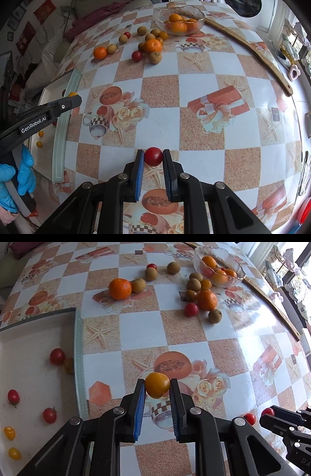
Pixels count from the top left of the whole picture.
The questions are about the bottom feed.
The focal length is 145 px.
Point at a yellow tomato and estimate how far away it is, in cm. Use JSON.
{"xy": [157, 385], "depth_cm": 11.2}
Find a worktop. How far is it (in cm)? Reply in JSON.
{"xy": [147, 331], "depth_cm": 21.5}
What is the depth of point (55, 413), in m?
0.136
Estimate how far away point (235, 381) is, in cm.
19.8
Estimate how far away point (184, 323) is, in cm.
23.0
